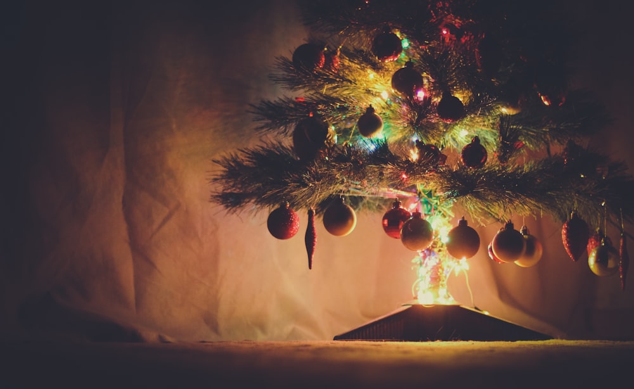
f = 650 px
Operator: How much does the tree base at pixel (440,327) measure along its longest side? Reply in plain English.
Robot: About 38.9 cm, I think.
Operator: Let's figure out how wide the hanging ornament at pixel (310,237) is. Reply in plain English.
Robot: Looks like 2.2 cm.
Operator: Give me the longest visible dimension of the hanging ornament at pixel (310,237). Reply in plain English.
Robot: That's around 10.8 cm.
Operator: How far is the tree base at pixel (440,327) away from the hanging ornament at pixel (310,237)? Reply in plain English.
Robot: It's about 28.7 cm.
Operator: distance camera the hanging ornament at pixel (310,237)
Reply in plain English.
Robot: The hanging ornament at pixel (310,237) sits about 112.5 cm away.
